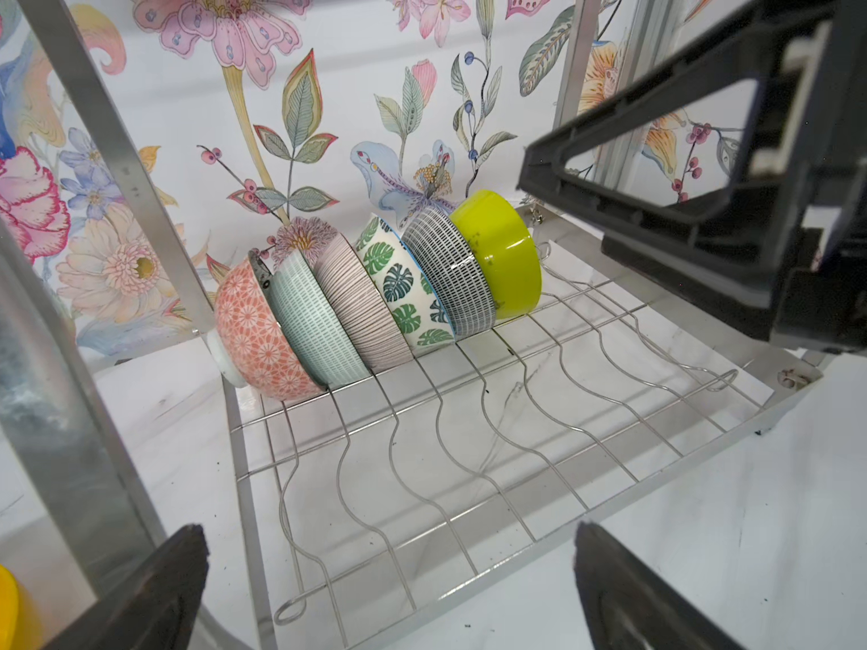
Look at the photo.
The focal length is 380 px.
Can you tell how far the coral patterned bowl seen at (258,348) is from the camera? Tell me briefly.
24.8 cm or so.

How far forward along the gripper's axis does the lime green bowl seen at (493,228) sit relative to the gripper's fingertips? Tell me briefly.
Roughly 23.8 cm.

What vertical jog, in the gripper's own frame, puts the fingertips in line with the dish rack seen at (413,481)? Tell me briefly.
Go 13.9 cm down.

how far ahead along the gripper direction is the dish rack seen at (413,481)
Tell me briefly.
Estimated 15.3 cm.

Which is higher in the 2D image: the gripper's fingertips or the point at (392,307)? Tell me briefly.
The point at (392,307) is higher in the 2D image.

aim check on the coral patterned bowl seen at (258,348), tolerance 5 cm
Nope

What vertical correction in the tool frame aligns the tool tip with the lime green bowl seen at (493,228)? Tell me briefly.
Looks like 2.1 cm up.

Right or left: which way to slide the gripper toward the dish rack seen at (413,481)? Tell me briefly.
Right, judging by the image.

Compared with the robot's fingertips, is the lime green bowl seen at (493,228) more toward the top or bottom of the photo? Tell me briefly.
The lime green bowl seen at (493,228) is nearer the top of the photo than the robot's fingertips.

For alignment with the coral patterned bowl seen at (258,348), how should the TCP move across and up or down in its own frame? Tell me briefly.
Move 8.3 cm left and 3.3 cm down.

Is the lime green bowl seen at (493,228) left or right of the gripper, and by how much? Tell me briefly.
Maybe 8.3 cm right.

